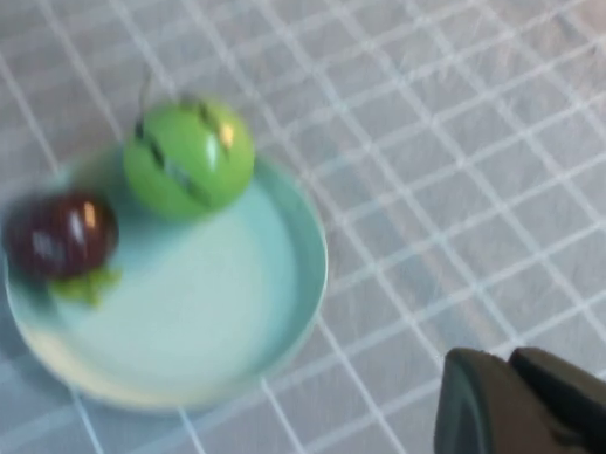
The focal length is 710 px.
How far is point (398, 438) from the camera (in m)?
0.384
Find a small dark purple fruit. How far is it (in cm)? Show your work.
Pixel: (63, 235)
Endpoints: (5, 248), (117, 226)
Apparent span = √((117 - 5)² + (248 - 226)²) = 114 px
Actual span ≈ 6.0 cm
Distance = focal length × actual span / apparent span = 710 × 6.0 / 114 = 37.4 cm
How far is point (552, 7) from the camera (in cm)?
53.1
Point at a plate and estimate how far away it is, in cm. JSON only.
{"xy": [212, 308], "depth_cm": 41.3}
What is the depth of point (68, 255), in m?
0.376
